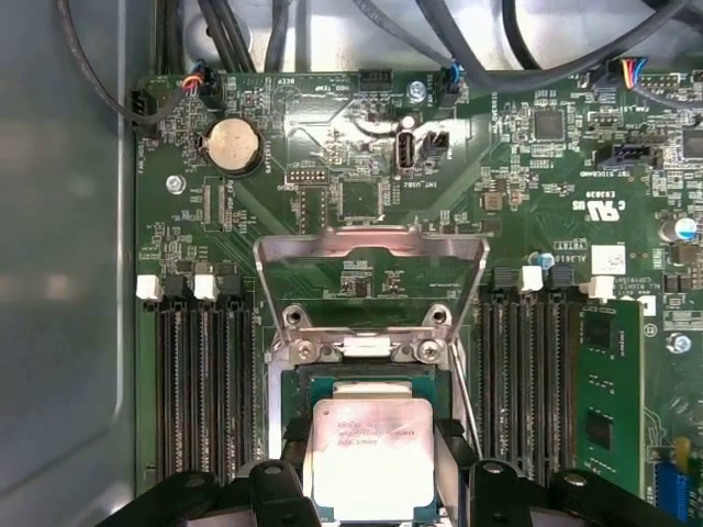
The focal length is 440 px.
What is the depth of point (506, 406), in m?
0.165
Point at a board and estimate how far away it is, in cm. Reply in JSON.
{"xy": [533, 175], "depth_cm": 16.9}
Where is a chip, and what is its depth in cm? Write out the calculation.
Position in the image: (547, 120)
Edge pixels: (549, 110), (549, 139)
Size in the image = 139 - 110 = 29 px
Physical size ≈ 1.2 cm
Depth = focal length * physical size / size in the image = 440 * 1.2 / 29 = 18.2 cm
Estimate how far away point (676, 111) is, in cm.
16.9
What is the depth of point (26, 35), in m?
0.117
